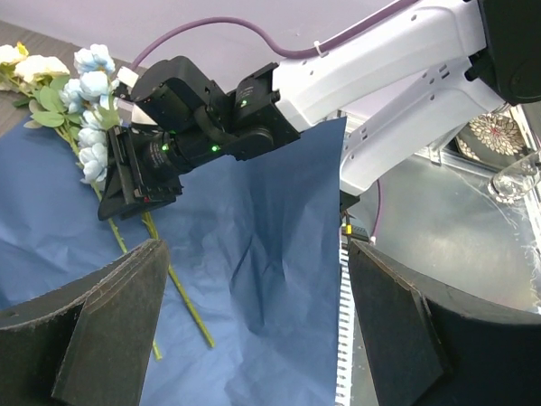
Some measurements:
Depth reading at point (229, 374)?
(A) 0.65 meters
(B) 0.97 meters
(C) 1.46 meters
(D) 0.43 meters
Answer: (D) 0.43 meters
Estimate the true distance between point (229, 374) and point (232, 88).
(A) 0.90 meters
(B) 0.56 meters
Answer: (B) 0.56 meters
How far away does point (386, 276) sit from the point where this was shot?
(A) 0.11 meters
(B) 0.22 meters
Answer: (A) 0.11 meters
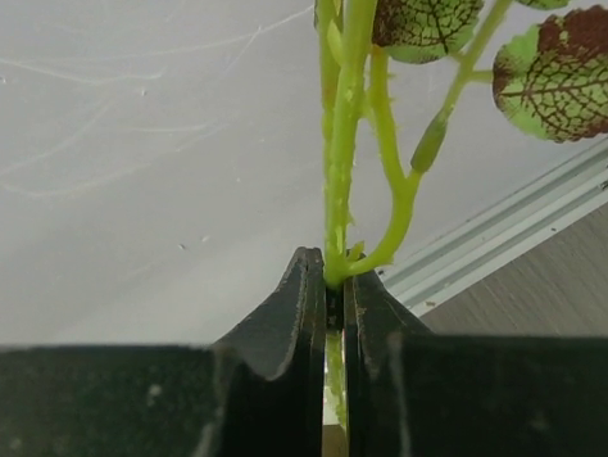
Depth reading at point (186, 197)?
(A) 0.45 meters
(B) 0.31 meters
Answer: (B) 0.31 meters
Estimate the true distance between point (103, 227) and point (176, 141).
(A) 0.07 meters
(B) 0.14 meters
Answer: (A) 0.07 meters
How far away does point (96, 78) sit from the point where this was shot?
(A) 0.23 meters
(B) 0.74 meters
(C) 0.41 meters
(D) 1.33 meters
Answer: (A) 0.23 meters
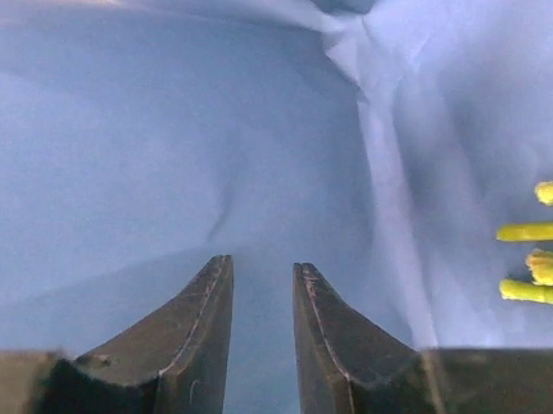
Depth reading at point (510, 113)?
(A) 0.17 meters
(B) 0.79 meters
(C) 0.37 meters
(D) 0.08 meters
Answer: (A) 0.17 meters
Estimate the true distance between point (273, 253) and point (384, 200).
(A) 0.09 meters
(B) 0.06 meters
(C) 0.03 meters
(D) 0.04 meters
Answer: (B) 0.06 meters
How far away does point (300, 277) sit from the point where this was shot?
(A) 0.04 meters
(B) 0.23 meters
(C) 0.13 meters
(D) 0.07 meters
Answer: (C) 0.13 meters
